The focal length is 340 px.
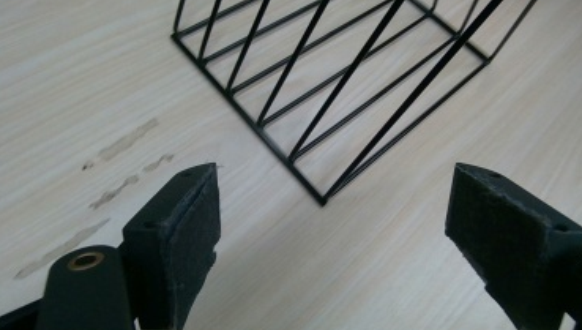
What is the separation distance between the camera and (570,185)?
0.234 meters

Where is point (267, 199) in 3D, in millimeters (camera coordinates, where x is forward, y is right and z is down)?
(207, -14, 21)

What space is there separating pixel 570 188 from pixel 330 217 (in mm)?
176

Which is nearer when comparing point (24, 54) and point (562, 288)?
point (562, 288)

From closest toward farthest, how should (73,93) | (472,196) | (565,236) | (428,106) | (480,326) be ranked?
(565,236) → (472,196) → (480,326) → (73,93) → (428,106)

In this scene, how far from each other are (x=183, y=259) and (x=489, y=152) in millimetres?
235

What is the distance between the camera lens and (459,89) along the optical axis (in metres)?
0.259

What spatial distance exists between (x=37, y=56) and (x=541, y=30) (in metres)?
0.405

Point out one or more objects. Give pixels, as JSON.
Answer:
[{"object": "wire rack", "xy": [325, 93]}]

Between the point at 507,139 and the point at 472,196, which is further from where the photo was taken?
the point at 507,139

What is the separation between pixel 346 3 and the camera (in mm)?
287

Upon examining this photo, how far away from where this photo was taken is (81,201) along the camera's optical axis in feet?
0.642

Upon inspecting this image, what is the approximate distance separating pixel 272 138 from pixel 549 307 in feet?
0.579

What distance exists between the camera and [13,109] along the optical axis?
217mm

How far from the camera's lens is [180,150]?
0.214 metres

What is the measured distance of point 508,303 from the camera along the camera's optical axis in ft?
0.243

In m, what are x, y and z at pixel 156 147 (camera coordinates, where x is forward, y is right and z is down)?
(0.214, -0.082, -0.011)

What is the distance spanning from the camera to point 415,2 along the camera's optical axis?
0.294 metres
